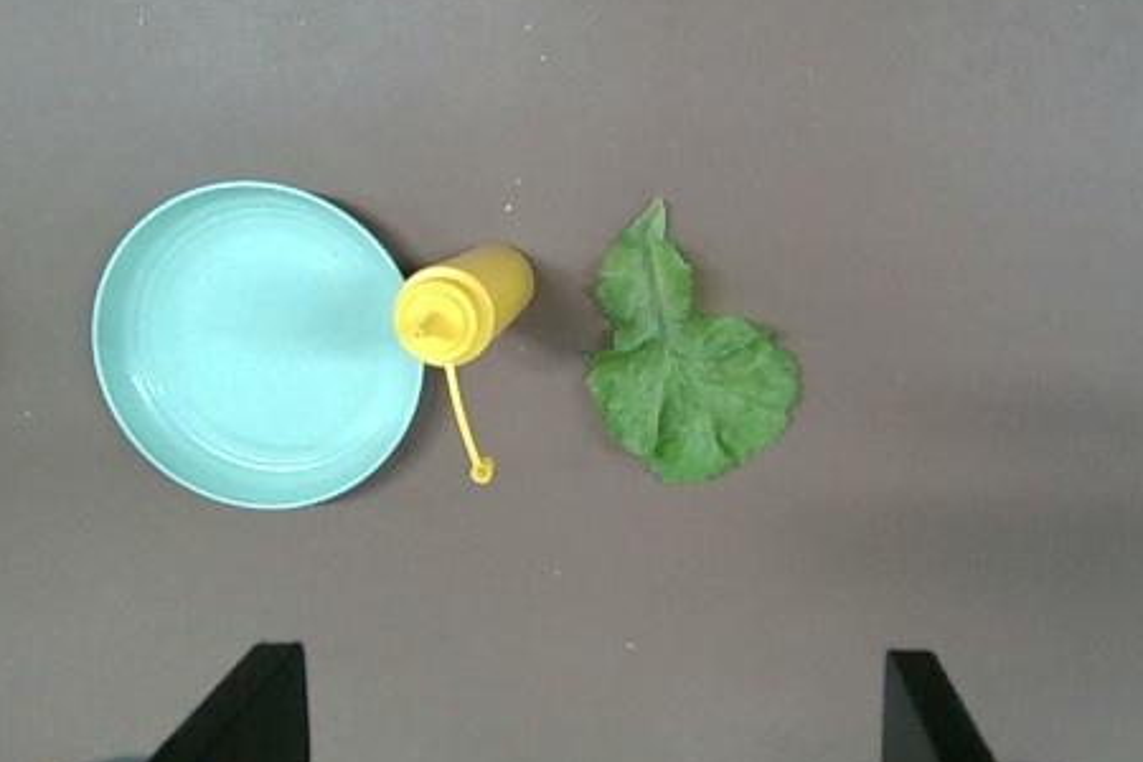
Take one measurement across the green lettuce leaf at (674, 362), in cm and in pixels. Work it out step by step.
True size ~ 14.4 cm
Opposite edges: (599, 274), (751, 452)
Size in pixels = sqrt((751 - 599)**2 + (452 - 274)**2) = 234 px
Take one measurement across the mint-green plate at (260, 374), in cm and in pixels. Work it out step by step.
True size ~ 19.7 cm
Opposite edges: (218, 186), (291, 506)
Size in pixels = sqrt((291 - 218)**2 + (506 - 186)**2) = 328 px
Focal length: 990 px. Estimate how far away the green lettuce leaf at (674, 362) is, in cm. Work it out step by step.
Depth = focal length * true size / size in pixels = 990 * 14.4 / 234 = 60.9 cm
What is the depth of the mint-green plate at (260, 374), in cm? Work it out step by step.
Depth = focal length * true size / size in pixels = 990 * 19.7 / 328 = 59.5 cm
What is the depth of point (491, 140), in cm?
58.2
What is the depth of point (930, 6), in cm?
56.6
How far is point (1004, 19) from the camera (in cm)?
56.7
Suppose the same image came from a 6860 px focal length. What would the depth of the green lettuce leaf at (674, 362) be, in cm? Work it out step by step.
Depth = focal length * true size / size in pixels = 6860 * 14.4 / 234 = 422.2 cm
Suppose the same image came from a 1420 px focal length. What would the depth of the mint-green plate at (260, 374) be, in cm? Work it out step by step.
Depth = focal length * true size / size in pixels = 1420 * 19.7 / 328 = 85.3 cm
